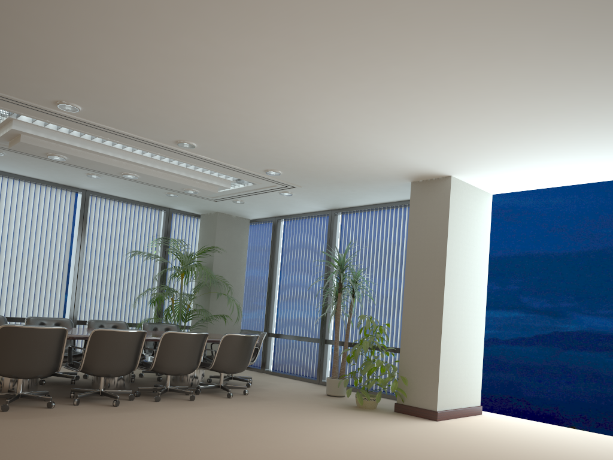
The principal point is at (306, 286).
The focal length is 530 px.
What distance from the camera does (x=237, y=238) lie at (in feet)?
34.8

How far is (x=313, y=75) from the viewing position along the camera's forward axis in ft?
13.6

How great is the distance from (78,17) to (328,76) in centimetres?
182

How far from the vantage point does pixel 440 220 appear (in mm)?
6660

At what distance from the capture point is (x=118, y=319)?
382 inches

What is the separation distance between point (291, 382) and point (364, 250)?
258 cm

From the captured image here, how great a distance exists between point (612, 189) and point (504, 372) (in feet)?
38.6

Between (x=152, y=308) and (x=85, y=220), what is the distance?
2.06 meters

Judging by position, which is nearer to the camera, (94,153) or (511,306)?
(94,153)

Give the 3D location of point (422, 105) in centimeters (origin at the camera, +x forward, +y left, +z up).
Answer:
(455, -100, 156)

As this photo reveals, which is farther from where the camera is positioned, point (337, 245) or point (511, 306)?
point (511, 306)

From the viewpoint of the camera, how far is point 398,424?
19.7ft

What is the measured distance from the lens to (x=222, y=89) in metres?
4.55

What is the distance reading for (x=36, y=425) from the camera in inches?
185

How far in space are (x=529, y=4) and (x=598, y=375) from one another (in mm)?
30213

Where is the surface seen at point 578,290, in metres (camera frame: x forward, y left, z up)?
(29.47, -15.19, -0.22)

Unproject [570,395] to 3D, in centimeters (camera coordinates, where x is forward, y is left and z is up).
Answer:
(2916, -1457, -604)

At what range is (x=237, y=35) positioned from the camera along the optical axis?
364 centimetres

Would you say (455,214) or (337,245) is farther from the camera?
(337,245)

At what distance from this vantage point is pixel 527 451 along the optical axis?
5.15 metres

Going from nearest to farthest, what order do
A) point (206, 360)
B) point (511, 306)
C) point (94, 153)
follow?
point (94, 153) → point (206, 360) → point (511, 306)

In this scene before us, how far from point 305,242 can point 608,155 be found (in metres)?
5.36

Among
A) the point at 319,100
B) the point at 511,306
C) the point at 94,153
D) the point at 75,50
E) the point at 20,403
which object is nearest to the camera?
the point at 75,50
